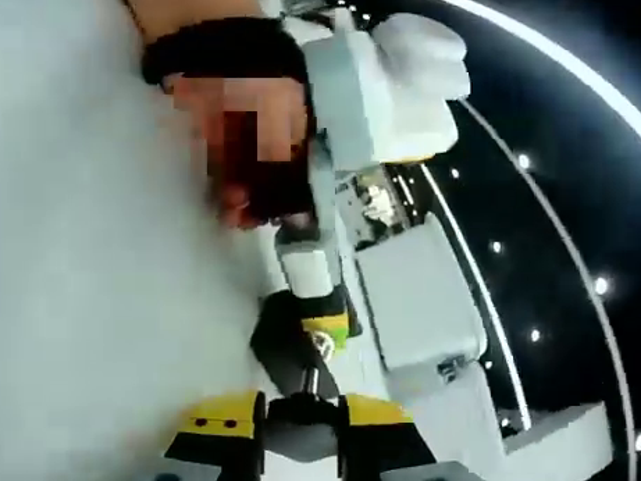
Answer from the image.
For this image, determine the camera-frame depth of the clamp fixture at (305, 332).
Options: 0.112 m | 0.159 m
0.159 m
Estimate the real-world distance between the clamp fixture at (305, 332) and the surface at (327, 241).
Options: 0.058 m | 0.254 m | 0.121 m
0.058 m
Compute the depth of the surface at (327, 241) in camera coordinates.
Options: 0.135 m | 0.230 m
0.135 m
